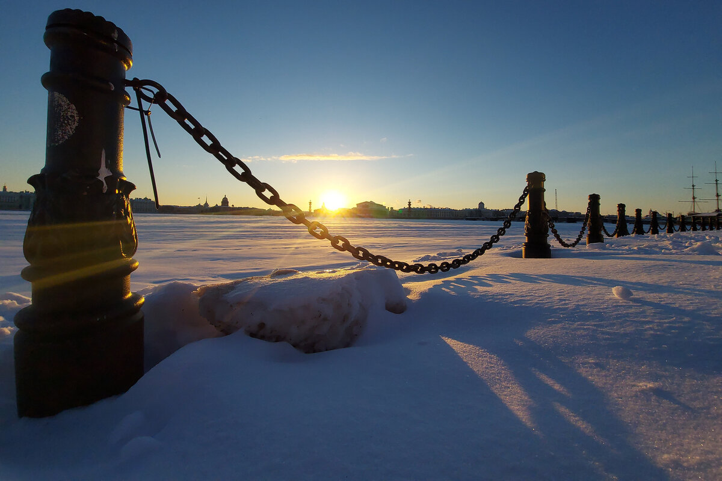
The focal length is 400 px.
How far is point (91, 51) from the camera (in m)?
0.866
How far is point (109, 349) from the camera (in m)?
0.850
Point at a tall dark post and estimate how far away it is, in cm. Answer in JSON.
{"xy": [80, 228], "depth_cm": 84.5}
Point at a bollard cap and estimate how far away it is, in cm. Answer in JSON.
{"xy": [91, 26], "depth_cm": 85.7}
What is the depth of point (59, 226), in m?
0.832
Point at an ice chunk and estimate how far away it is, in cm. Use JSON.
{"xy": [302, 306], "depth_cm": 100.9}
